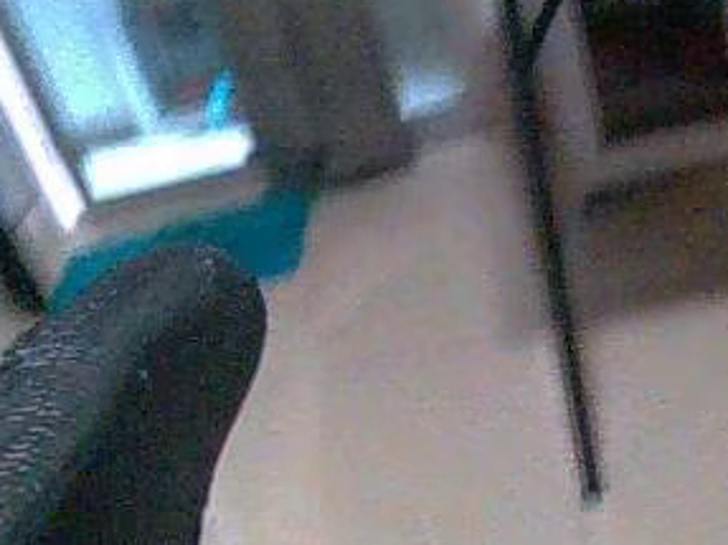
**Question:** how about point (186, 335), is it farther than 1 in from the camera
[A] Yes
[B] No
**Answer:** [A]

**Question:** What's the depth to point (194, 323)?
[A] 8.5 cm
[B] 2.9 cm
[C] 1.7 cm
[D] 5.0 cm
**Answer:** [A]

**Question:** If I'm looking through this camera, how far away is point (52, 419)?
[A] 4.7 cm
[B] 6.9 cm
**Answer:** [B]

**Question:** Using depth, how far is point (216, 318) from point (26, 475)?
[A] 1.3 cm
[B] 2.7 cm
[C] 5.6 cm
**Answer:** [B]

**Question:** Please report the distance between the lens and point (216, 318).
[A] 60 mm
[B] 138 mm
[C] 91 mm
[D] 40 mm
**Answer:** [C]

